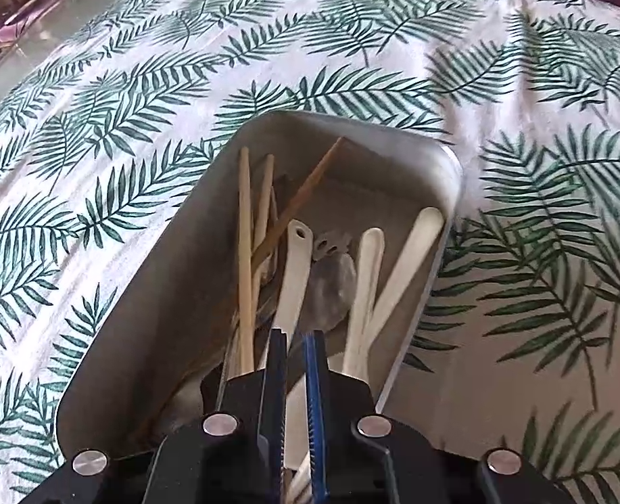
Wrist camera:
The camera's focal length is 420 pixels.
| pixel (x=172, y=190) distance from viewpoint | 27.8 centimeters. |
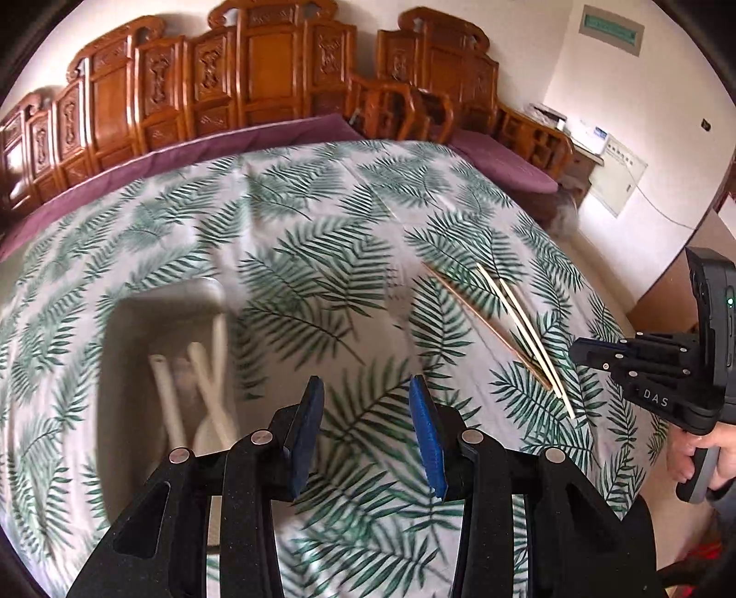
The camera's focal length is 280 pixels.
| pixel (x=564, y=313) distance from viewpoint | 32.0 centimeters. |
